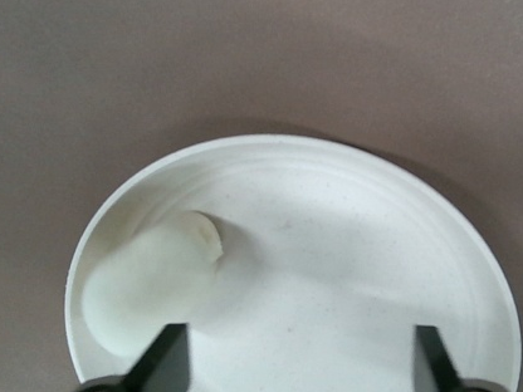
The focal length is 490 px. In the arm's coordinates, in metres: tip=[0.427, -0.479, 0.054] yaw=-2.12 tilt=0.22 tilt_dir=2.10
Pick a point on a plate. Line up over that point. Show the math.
Plate: at (347, 254)
Going straight down, the gripper lands at: (320, 281)
Error right in the image ~ 0.012 m
Error up in the image ~ 0.015 m
Image right, in the arm's axes = (cos(yaw), sin(yaw)) = (cos(-2.12), sin(-2.12)) = (-0.522, -0.853)
Image up, in the arm's axes = (-sin(yaw), cos(yaw)) = (0.853, -0.522)
Move = error right * image right + error up * image up = 0.012 * (-0.522, -0.853) + 0.015 * (0.853, -0.522) = (0.007, -0.018) m
New position = tip + move = (0.427, -0.479) + (0.007, -0.018) = (0.434, -0.497) m
Distance to move = sqrt(0.007**2 + (-0.018)**2) = 0.019 m
Lined up already (within 0.02 m)? 0.019 < 0.02, so yes
